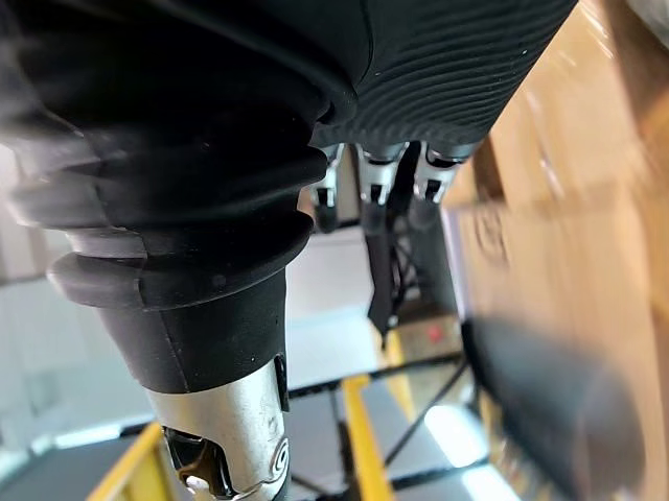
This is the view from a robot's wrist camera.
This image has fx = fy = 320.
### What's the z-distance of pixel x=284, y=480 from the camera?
105 mm

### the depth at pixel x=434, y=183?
155 mm

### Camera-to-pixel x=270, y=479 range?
95 mm

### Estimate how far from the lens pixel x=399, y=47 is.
61 mm

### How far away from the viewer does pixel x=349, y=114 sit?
73 mm

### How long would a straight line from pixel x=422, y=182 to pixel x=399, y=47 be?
101 mm

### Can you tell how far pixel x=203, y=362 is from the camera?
75 mm

